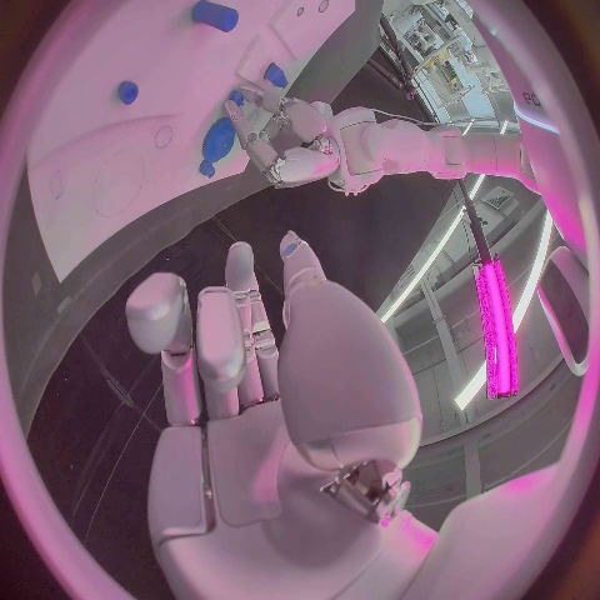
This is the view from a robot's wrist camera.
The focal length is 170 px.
Q: distance from camera to the point at [228, 123]?
A: 18.1 cm
Q: Between the point at [406, 314] and the point at [431, 310], which is nearer the lens?
A: the point at [431, 310]
Q: Camera-to-point at [413, 316] range?
A: 249.4 cm
Q: For the log: distance between the point at [431, 310] and the point at [215, 180]?
A: 302.3 cm
Q: Check whether the distance from the camera to the point at [190, 219] is below 20 cm. Reply YES or NO.
A: NO
Q: What's the distance to the point at [210, 191] from the camera position?
A: 30.4 cm
Q: What's the depth of the point at [215, 180] in this frame?
A: 28.9 cm
